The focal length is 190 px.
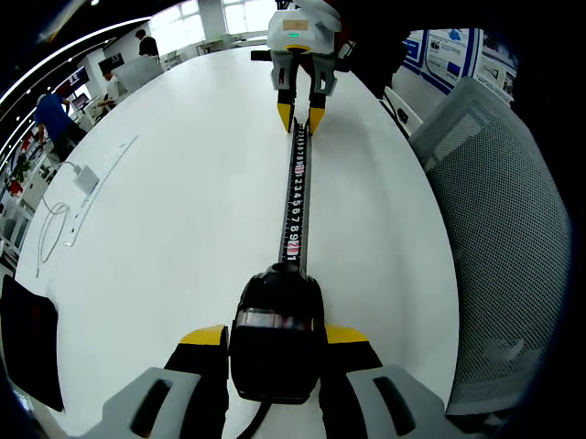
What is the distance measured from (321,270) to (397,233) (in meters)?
0.10

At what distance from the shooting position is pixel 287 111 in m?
0.24

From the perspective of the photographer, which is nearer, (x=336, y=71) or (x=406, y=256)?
(x=406, y=256)

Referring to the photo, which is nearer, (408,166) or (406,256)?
(406,256)

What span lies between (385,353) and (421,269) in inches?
3.80

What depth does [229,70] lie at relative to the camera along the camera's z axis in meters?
0.53

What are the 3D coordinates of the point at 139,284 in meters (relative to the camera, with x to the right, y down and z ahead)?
(-0.158, 0.059, 0.169)

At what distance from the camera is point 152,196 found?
229mm

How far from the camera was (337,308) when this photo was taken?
0.514 ft

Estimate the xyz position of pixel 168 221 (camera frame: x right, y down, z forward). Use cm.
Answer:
(-13.6, -1.2, 20.6)

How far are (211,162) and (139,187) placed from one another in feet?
0.41

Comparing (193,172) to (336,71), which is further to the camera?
(336,71)

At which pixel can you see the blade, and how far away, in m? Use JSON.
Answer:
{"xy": [295, 202], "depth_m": 0.207}

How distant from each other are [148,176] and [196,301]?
0.22m

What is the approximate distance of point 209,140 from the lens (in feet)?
0.92

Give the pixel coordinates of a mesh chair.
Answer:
(494, 230)

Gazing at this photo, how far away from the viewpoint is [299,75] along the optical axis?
443 millimetres

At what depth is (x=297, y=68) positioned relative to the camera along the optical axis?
20.2 centimetres

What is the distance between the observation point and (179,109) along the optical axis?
37.2 cm

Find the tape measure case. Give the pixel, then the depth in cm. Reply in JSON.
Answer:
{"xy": [276, 312], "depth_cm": 7.9}
